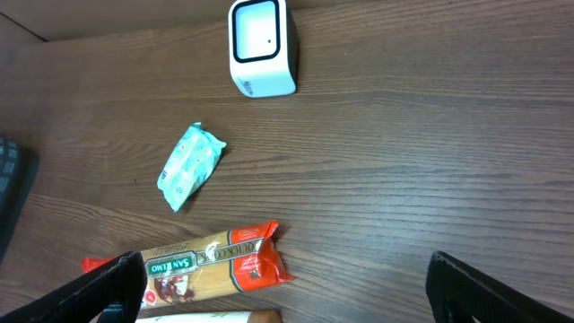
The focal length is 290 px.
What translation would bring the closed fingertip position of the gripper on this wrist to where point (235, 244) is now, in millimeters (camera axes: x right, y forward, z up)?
(-60, 263, -69)

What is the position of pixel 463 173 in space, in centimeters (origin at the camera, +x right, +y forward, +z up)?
(20.4, 33.0, -1.5)

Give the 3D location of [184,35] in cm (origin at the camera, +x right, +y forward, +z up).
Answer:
(-19.7, 57.0, 24.5)

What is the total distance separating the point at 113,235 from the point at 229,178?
234 millimetres

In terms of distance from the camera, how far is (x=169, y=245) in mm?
405

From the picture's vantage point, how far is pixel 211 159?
43.6 cm

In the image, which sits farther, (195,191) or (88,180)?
(88,180)

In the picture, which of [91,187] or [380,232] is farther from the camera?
[91,187]

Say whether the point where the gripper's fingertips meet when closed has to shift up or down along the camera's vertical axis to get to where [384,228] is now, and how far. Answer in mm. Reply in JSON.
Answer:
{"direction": "down", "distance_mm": 46}

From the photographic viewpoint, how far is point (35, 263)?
535 millimetres

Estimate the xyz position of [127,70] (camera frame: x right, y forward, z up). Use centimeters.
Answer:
(-32.6, 60.2, 18.7)

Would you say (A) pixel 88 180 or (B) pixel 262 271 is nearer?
(B) pixel 262 271

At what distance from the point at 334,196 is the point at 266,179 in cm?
10.1

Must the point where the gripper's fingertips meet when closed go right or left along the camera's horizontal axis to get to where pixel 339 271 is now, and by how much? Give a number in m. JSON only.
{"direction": "right", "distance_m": 0.066}

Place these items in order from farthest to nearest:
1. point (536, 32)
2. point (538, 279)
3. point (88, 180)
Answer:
point (88, 180)
point (536, 32)
point (538, 279)

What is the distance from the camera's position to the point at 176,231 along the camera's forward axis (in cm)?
44.5

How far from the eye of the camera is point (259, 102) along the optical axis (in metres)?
0.459

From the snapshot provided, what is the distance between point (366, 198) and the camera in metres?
0.360

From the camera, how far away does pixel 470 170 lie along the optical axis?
0.328 m

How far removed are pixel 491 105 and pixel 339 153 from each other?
18.7 centimetres

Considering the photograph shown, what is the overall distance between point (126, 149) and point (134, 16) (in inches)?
11.44

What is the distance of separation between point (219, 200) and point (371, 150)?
22.9cm

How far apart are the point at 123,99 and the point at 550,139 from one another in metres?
0.674

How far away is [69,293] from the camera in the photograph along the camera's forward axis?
65mm

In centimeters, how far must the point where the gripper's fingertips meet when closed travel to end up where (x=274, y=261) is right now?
27.2

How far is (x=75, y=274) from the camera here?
493mm

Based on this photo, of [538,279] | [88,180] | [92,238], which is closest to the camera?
[538,279]
